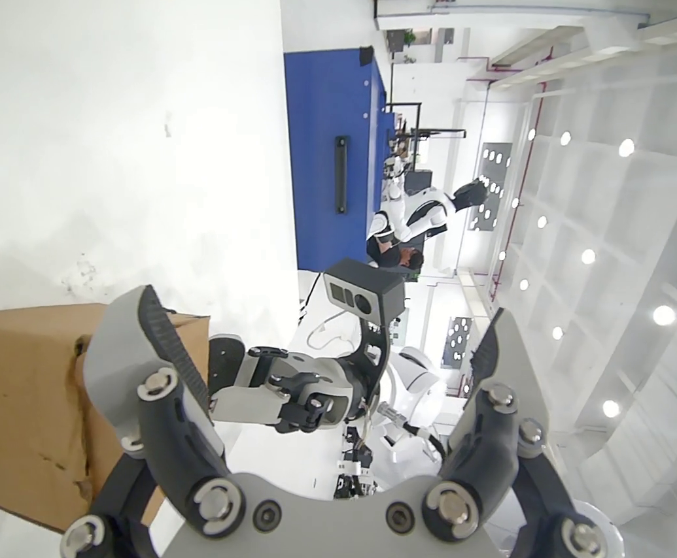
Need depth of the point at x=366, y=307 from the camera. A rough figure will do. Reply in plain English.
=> 11 inches from the camera.
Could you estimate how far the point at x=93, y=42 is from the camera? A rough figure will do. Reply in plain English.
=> It's about 7 inches away.
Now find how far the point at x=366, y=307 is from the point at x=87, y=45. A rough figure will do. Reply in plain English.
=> Approximately 10 inches.
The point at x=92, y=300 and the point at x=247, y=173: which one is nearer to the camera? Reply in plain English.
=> Pretty sure it's the point at x=92, y=300.
